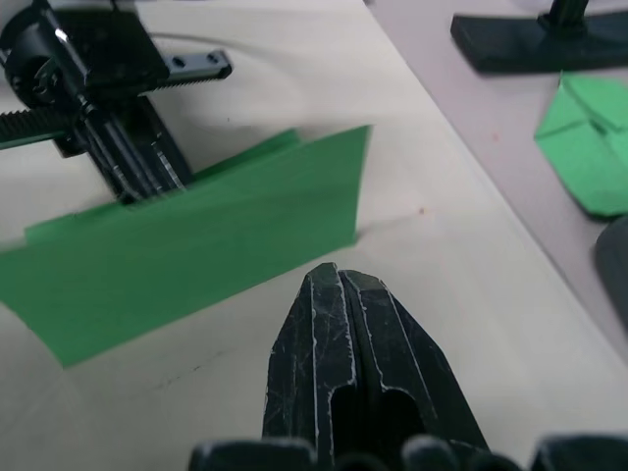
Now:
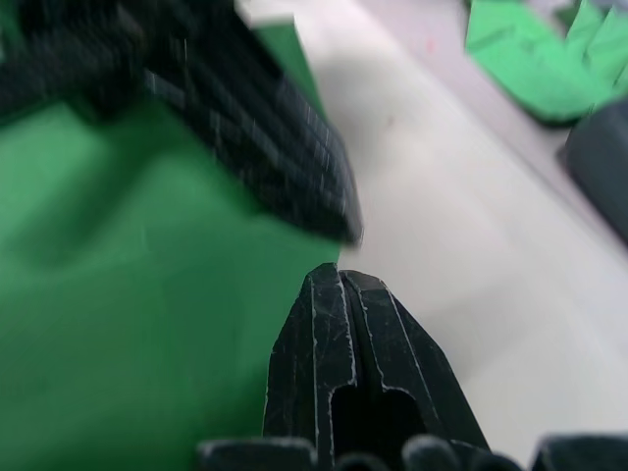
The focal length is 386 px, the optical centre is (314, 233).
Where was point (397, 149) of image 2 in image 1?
[418, 233]
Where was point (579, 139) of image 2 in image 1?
[597, 243]
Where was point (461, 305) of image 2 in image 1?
hidden
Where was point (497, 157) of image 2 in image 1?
[521, 245]
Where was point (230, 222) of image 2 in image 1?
[274, 275]
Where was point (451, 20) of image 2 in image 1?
[534, 104]
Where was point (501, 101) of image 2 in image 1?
[553, 191]
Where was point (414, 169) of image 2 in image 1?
[427, 250]
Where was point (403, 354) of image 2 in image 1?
on the gripper
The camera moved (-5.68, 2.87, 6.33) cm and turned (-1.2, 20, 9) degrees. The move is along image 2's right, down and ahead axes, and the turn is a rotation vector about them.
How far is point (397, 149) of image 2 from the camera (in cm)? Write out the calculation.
Match in image 1: (418, 233)
Lens distortion: small
Without the rotation = (418, 233) rotated by (1.2, -20, -9) degrees = (279, 220)
Parallax in x = 279 - 397 = -118 px
Pixels from centre = 279 - 314 = -35 px
Depth = (focal length · move right - pixels from centre · move ahead) / parallax = (386 · (-5.68) - (-35) · 6.33) / (-118) = (-2192.48 - (-221.55)) / (-118) = -1970.93 / (-118) = 16.7 cm
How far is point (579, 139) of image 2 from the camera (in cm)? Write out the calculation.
Match in image 1: (597, 243)
Lens distortion: small
Without the rotation = (597, 243) rotated by (1.2, -20, -9) degrees = (425, 206)
Parallax in x = 425 - 579 = -154 px
Pixels from centre = 425 - 314 = 111 px
Depth = (focal length · move right - pixels from centre · move ahead) / parallax = (386 · (-5.68) - 111 · 6.33) / (-154) = (-2192.48 - 702.63) / (-154) = -2895.11 / (-154) = 18.8 cm
